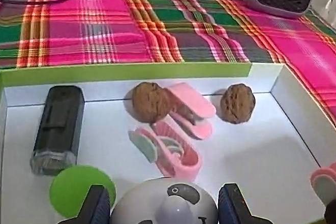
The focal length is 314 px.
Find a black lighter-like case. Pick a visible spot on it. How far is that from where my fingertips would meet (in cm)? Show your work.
Where the fingertips would meet: pixel (162, 194), depth ≈ 13.1 cm
Black lighter-like case: pixel (58, 128), depth ≈ 18.5 cm
Ahead = object depth - fingertip depth = 18.5 - 13.1 = 5.4 cm
Right of the fingertips ≈ -6.4 cm
Down from the fingertips ≈ -2.5 cm
Straight-line distance = √(ahead² + right² + down²) = √(5.4² + (-6.4)² + (-2.5)²) = 8.7 cm
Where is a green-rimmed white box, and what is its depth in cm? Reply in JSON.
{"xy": [296, 98], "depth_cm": 25.8}
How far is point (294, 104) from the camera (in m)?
0.26
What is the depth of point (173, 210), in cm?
10.5
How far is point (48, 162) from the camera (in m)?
0.18
